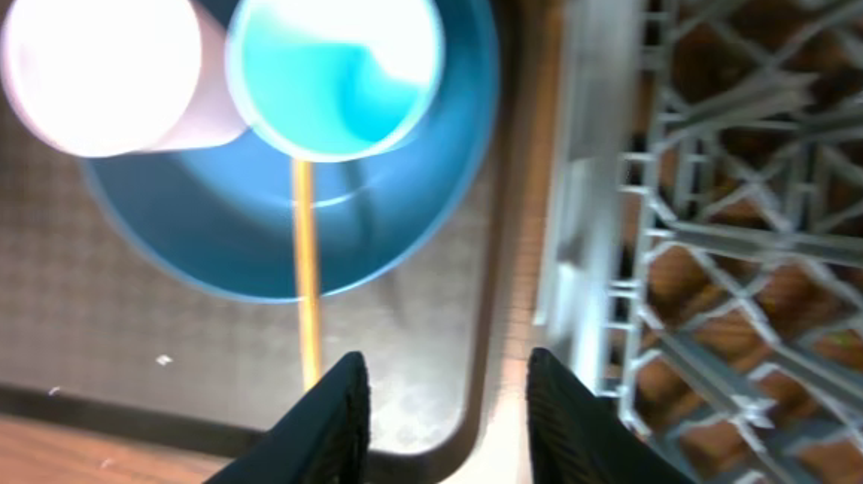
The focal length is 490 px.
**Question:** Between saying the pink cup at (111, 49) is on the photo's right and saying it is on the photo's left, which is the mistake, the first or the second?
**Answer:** the first

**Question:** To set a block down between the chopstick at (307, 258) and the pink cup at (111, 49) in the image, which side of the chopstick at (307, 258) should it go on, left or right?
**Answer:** left

